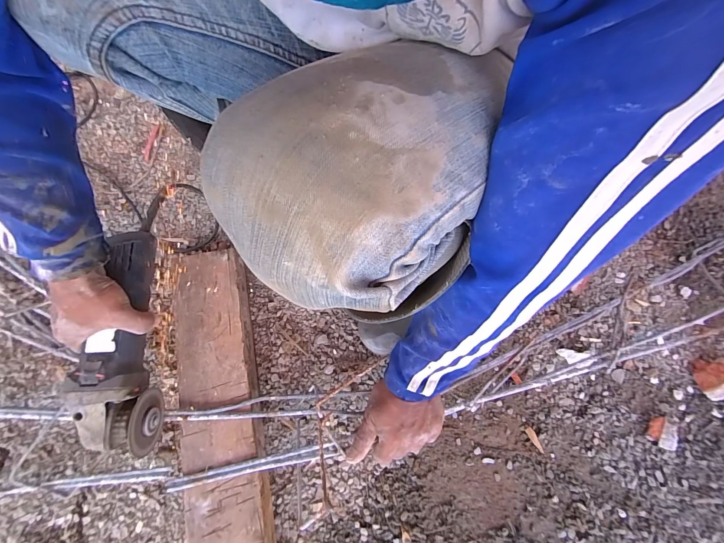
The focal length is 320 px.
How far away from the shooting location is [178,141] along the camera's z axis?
60.6cm

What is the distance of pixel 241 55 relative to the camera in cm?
28.0

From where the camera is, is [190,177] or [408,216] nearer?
[408,216]

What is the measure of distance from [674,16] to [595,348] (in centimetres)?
54.6

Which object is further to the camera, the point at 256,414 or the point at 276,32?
the point at 256,414

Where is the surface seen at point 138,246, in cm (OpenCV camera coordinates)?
(-29.4, -3.3, 42.3)

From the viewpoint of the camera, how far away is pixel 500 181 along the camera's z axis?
19.0 cm

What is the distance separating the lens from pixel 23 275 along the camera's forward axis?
1.715 ft

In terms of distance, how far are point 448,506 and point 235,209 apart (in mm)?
510

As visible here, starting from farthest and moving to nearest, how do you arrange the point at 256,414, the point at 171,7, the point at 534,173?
1. the point at 256,414
2. the point at 171,7
3. the point at 534,173

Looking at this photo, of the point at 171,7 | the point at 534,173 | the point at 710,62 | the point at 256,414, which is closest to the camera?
the point at 710,62

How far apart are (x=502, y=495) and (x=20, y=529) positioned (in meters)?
0.666

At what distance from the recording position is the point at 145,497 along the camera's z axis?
0.452 metres

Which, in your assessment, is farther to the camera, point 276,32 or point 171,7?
point 276,32

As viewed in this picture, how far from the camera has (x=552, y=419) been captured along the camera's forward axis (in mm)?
488

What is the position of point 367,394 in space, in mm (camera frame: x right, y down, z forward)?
(8, 191, 498)

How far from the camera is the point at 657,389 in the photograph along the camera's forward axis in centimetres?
51.0

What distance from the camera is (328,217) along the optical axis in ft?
0.461

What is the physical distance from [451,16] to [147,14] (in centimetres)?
21.8

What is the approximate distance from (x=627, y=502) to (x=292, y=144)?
25.60 inches

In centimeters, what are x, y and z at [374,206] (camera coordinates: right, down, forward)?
(0.5, -2.9, 14.5)

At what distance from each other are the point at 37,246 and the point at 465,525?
613mm

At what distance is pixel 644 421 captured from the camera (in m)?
0.496
